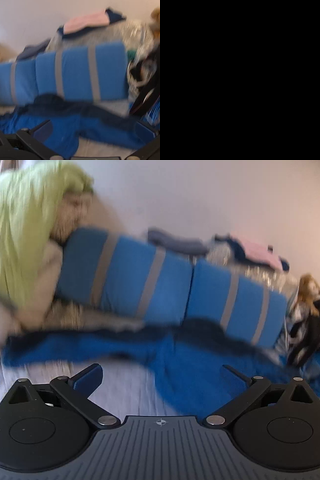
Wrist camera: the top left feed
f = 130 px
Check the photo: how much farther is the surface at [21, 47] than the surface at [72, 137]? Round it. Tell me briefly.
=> By about 67 centimeters.
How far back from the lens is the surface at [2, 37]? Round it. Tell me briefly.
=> Close to 113 centimeters.
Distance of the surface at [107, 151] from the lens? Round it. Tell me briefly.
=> 42 centimeters.
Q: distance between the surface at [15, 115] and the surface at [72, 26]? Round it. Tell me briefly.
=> Straight line: 65 centimeters.
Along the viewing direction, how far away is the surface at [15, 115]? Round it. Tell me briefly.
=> Around 71 centimeters.
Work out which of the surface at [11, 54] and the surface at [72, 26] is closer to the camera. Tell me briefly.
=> The surface at [72, 26], it seems.
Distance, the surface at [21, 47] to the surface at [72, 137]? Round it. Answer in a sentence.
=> I get 101 centimeters.
